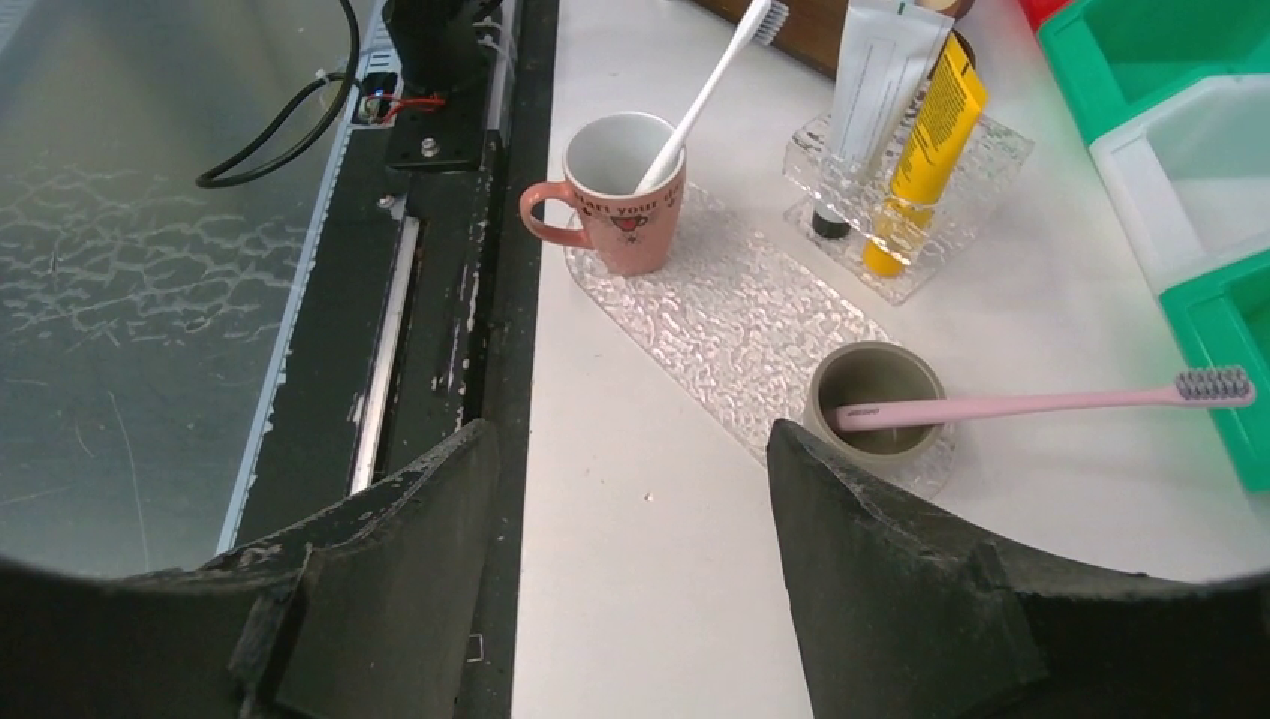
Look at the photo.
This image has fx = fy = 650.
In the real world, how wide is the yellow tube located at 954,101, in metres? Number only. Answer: 0.029
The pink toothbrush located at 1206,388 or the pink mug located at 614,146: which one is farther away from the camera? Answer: pink mug
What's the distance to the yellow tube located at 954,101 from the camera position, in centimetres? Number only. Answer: 30.3
